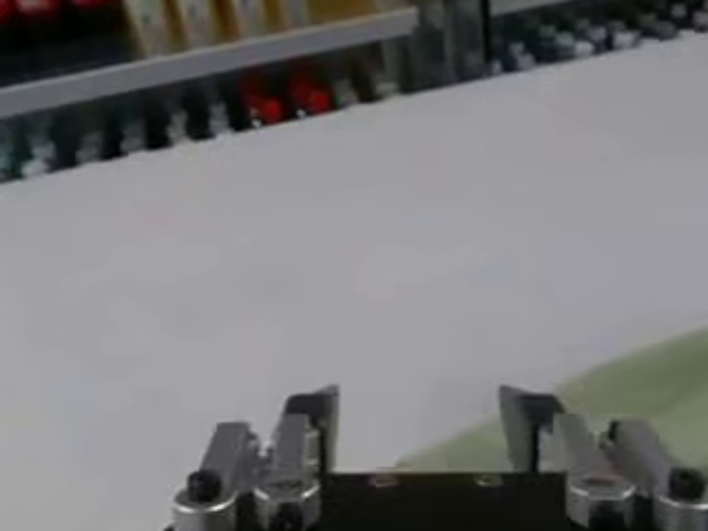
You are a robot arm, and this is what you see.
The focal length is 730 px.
what depth is the surface at (587, 412) at
Roughly is fine. Reply in plain English.
=> The camera is separated from the surface at (587, 412) by 0.33 meters.
depth of the surface at (350, 100)
Roughly is fine. Reply in plain English.
=> The surface at (350, 100) lies at roughly 1.24 meters from the camera.
Estimate the real-world distance between the surface at (350, 100) and the surface at (633, 125). Roughly is fine. Reply in plain English.
=> The distance from the surface at (350, 100) to the surface at (633, 125) is 0.74 meters.
Please verify whether the lens is less than 0.98 meters from the surface at (69, 184). (yes/no)
=> yes
Depth of the surface at (501, 131) from the viewer? Roughly is fine. Reply in plain English.
=> From where the picture was taken, the surface at (501, 131) is about 0.57 meters away.
Compute the depth of the surface at (189, 149) in camera coordinates. Roughly is fine. Reply in plain English.
=> In camera coordinates, the surface at (189, 149) has a depth of 0.61 meters.
